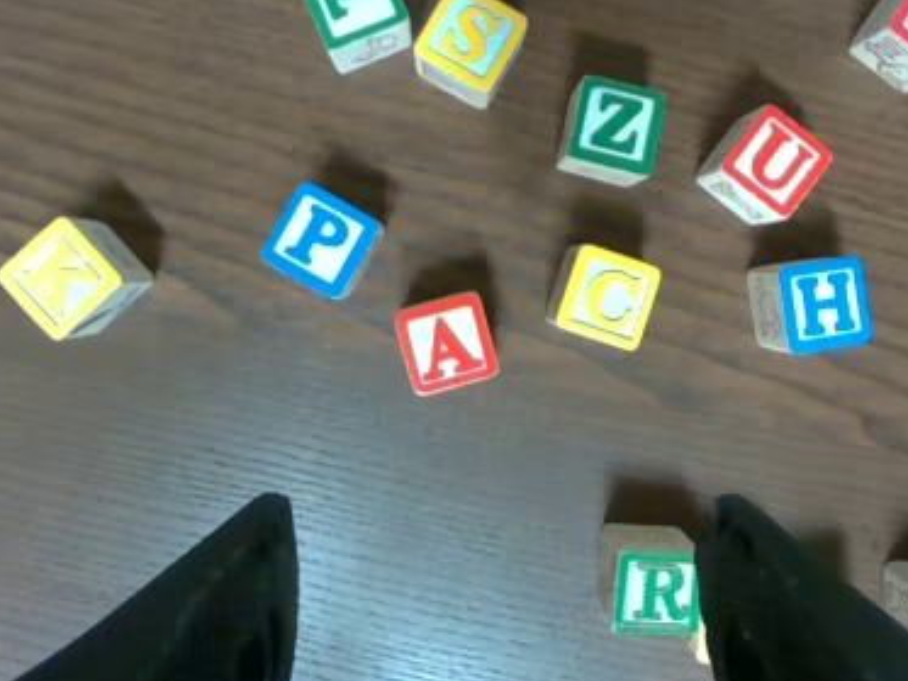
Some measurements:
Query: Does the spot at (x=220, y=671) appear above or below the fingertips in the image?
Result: Below
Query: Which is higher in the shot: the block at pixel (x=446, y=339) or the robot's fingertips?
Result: The block at pixel (x=446, y=339)
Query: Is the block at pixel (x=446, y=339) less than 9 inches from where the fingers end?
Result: Yes
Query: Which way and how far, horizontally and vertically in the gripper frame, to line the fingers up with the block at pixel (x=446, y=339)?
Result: Left 0.6 inches, down 2.7 inches
